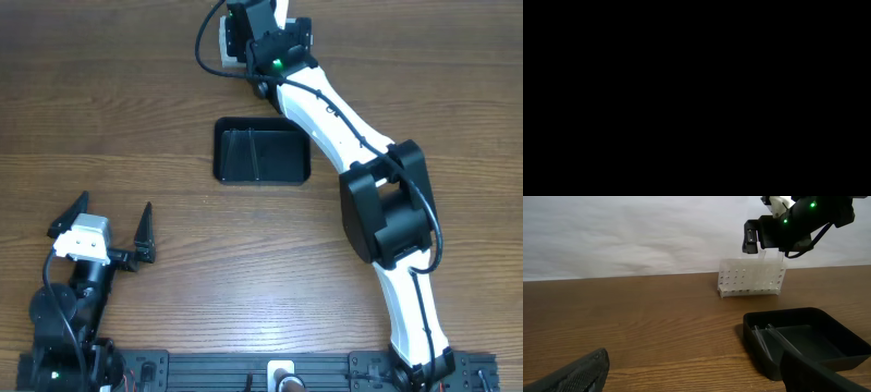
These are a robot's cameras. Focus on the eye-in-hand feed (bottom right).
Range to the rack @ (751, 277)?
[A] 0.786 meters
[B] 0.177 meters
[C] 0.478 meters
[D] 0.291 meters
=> [C]
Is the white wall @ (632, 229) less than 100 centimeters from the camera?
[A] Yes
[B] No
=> [A]
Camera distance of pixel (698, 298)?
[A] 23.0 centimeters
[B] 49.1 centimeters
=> [B]
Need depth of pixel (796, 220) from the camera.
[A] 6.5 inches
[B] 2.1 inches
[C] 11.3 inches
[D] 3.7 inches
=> [C]
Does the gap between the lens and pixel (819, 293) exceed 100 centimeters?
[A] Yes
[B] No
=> [B]
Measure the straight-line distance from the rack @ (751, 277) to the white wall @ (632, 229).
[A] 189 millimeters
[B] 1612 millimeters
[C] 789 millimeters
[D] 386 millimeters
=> [D]
